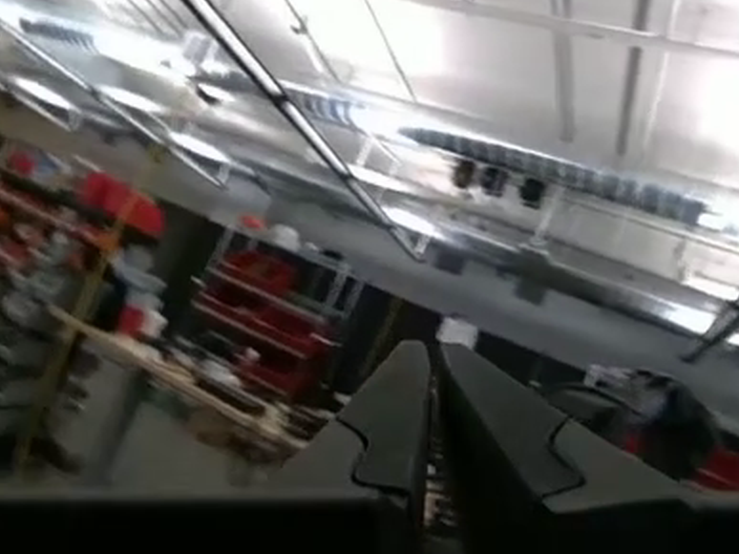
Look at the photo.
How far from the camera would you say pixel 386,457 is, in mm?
Pixel 386,457 sits about 66 mm away.
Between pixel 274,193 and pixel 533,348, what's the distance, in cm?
It comes to 252.1 cm.
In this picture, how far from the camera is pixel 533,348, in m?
I'd say 4.727 m.
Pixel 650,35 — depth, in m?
Depth: 2.628 m.
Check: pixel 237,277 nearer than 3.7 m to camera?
no
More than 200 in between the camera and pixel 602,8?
no
